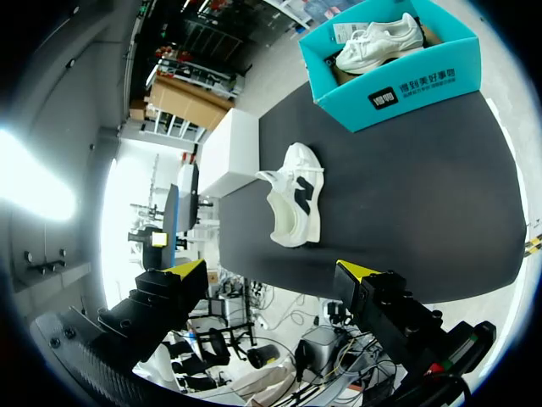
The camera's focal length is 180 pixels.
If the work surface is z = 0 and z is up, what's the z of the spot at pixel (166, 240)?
357 mm
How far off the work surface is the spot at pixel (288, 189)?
98 mm
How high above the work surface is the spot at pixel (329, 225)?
0 mm
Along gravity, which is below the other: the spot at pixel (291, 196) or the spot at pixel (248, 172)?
The spot at pixel (248, 172)
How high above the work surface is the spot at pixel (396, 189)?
0 mm
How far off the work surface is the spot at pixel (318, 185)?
15 mm
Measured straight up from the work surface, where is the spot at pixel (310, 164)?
42 mm
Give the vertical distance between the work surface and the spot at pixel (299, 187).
67 mm
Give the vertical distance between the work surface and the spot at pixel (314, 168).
33 mm
